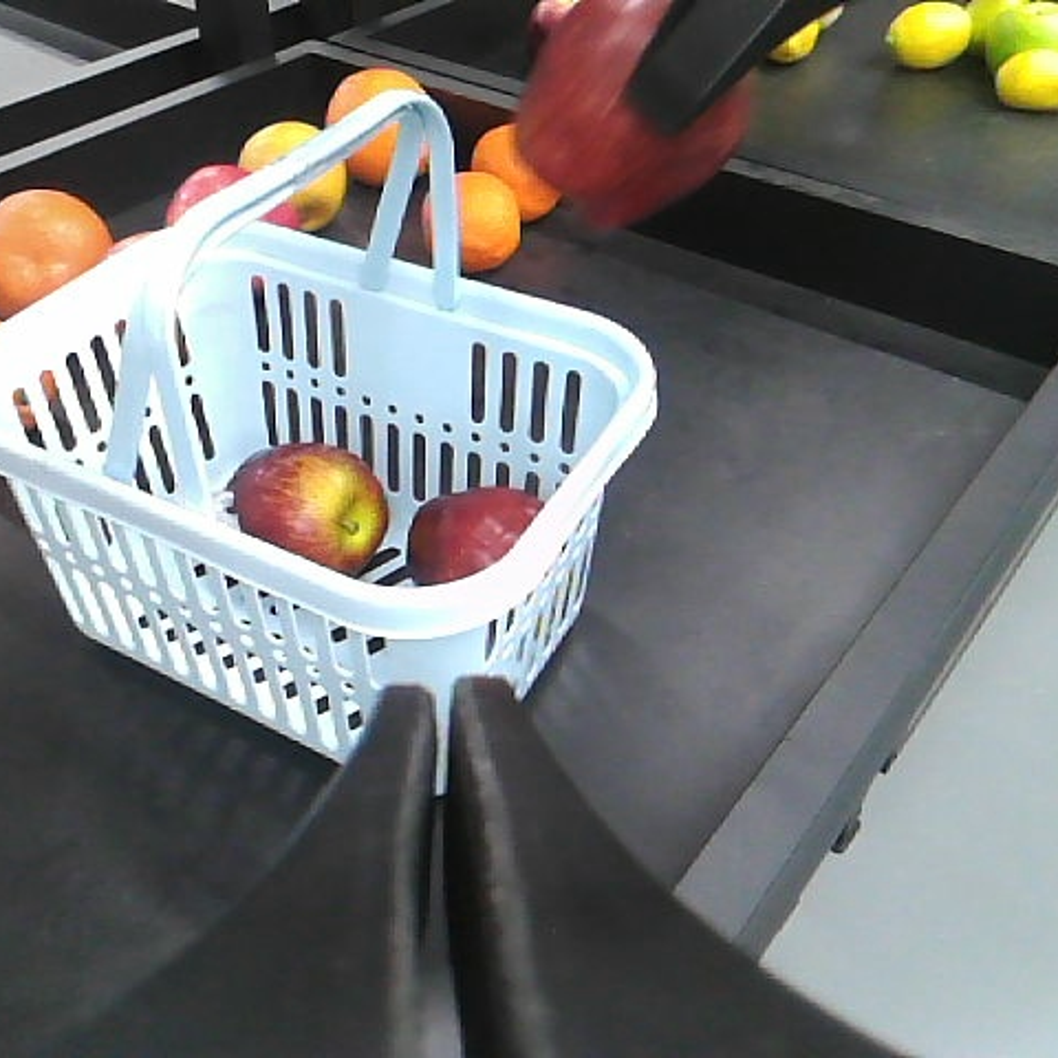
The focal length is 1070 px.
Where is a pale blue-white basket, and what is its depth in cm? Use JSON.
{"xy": [95, 532], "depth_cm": 44.5}
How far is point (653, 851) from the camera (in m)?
0.451
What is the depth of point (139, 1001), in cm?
6.2
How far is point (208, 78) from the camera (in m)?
1.029
